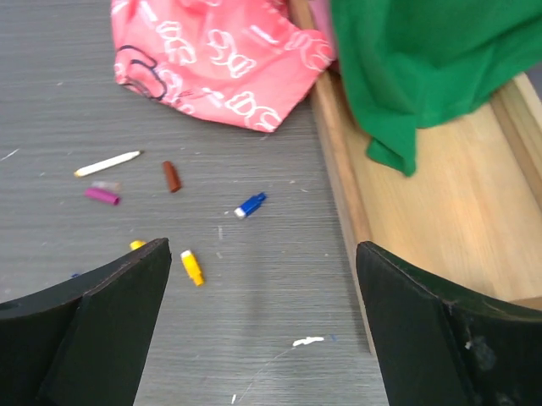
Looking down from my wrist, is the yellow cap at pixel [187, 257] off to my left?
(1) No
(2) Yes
(2) Yes
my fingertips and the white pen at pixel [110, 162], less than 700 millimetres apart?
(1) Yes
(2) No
(1) Yes
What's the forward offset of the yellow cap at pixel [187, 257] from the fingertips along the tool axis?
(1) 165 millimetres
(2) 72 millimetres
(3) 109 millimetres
(3) 109 millimetres
